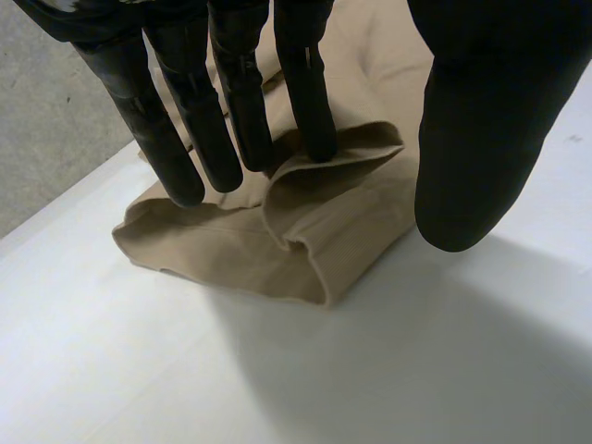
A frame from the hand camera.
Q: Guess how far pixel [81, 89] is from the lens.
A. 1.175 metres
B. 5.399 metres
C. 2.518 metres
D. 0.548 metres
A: D.
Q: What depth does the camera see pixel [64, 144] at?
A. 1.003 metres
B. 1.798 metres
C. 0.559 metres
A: C.
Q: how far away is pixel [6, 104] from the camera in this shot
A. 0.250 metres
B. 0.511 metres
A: B.
